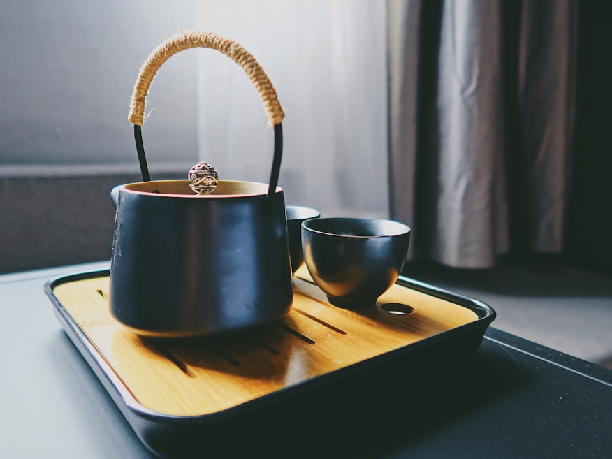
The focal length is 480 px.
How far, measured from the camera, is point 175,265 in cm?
31

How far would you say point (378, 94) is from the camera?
934mm

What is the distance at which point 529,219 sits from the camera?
102cm

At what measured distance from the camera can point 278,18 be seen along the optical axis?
36.1 inches

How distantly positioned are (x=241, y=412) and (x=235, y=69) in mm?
778

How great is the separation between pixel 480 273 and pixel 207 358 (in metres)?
0.82

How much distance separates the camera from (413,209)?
96cm

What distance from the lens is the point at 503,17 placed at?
3.11ft

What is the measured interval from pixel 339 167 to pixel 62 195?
556mm

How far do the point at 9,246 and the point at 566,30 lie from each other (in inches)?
45.6

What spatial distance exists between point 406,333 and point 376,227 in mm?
117

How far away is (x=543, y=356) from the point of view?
0.43m

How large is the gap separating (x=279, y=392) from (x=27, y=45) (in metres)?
0.96

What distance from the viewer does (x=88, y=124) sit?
1.02 meters

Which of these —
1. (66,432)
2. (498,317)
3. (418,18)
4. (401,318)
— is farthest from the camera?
(418,18)

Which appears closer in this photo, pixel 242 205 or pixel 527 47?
pixel 242 205

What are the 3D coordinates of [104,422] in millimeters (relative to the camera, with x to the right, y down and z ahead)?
(-133, 127, 310)

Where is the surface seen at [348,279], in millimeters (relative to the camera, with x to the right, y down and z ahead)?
(36, 42, 402)

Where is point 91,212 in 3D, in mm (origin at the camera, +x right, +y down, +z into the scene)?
(-439, -34, 963)

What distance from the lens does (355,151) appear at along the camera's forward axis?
0.97 metres

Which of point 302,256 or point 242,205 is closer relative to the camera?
point 242,205

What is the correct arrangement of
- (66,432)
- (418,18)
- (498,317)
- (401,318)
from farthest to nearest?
(418,18), (498,317), (401,318), (66,432)

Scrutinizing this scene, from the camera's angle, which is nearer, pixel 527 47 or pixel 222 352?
pixel 222 352
